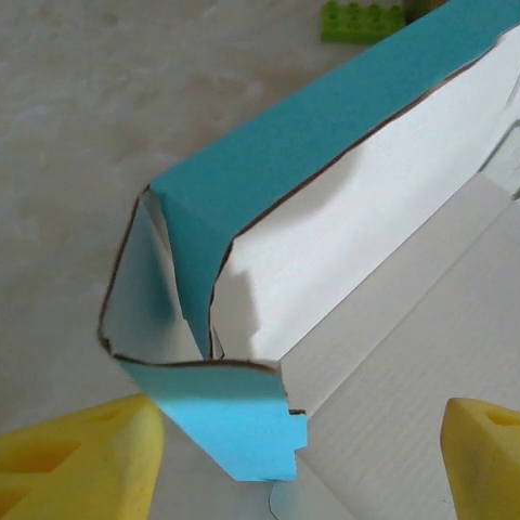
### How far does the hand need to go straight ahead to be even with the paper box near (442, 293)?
0.122 metres

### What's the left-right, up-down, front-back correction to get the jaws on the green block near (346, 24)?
0.031 metres right, 0.093 metres up, 0.288 metres forward

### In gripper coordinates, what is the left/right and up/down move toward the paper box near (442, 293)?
0.072 metres right, 0.038 metres down

